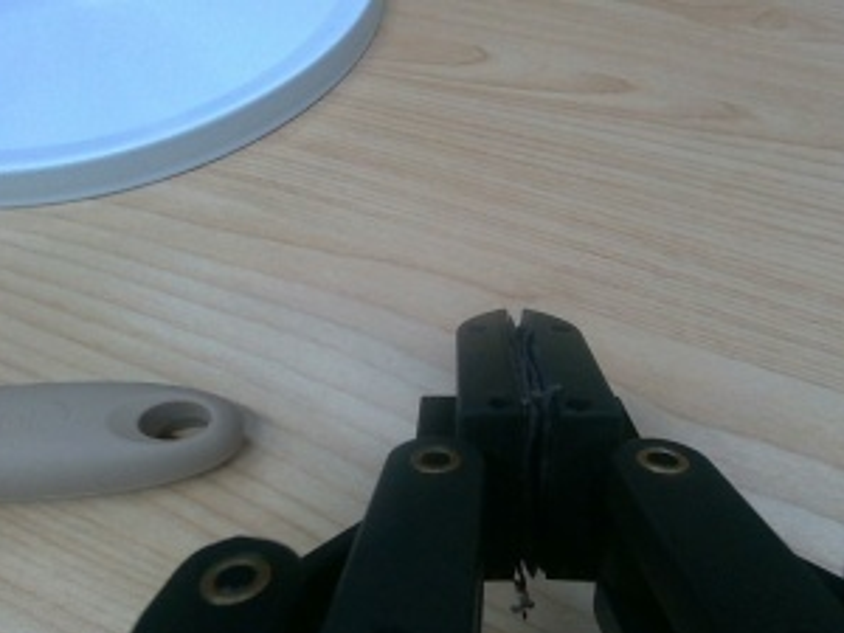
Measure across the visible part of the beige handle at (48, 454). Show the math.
Real span ≈ 2.2 cm
Endpoints: (46, 383), (50, 496)
Apparent span = sqrt((50 - 46)^2 + (496 - 383)^2) = 113 px
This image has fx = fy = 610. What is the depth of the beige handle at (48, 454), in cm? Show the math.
Depth = focal length * real span / apparent span = 610 * 2.2 / 113 = 11.9 cm
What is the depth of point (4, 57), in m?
0.20
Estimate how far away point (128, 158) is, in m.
0.17
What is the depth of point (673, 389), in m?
0.14
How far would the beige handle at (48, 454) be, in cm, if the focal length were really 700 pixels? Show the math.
Depth = focal length * real span / apparent span = 700 * 2.2 / 113 = 13.6 cm
